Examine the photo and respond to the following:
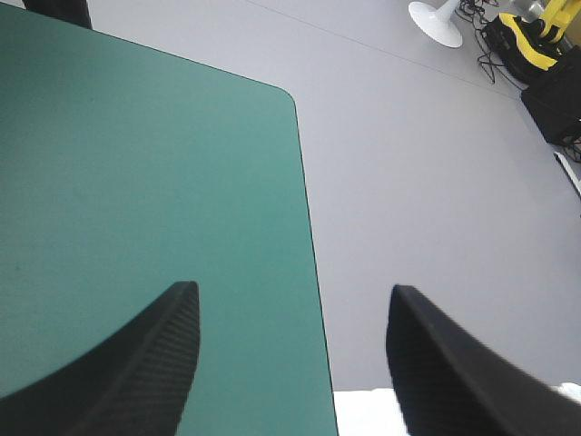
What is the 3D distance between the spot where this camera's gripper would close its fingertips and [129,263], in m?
0.41

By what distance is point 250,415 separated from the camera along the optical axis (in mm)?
455

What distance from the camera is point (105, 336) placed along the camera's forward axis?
43.8cm

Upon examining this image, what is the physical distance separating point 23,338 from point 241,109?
0.43 metres

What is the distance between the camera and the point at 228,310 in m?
0.51

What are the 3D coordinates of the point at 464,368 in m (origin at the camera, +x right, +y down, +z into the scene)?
(0.031, 0.030, 0.080)

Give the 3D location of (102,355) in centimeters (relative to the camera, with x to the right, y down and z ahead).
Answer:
(-3.5, 2.9, 8.4)

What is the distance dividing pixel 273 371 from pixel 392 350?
402 millimetres

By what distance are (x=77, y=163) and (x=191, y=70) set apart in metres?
0.25

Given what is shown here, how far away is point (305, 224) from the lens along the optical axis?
632mm

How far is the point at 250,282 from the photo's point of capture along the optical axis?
0.54 metres

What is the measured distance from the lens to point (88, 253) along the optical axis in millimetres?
476

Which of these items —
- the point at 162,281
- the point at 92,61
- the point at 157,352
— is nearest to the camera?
the point at 157,352

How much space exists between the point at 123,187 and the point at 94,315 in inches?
6.24

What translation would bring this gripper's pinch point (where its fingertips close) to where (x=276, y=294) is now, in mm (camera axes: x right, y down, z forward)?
(-17, 87, 425)

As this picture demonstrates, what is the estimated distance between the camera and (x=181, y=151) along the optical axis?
23.90 inches

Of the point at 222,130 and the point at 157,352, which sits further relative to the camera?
the point at 222,130

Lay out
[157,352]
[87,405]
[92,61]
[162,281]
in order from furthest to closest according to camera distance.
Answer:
[92,61], [162,281], [157,352], [87,405]

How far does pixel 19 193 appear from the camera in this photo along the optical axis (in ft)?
1.57

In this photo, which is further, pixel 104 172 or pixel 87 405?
pixel 104 172

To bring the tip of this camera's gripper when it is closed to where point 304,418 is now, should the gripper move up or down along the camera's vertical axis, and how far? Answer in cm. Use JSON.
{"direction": "down", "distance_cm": 20.2}

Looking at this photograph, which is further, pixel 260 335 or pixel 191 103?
pixel 191 103

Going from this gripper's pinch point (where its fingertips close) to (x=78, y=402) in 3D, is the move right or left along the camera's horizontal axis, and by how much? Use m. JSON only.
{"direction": "left", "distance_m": 0.032}

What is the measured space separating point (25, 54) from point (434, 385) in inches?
25.64

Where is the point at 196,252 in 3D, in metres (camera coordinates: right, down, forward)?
(-0.110, 0.066, 0.531)

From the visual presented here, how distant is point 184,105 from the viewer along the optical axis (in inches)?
25.82

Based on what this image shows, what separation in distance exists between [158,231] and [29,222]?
0.426ft
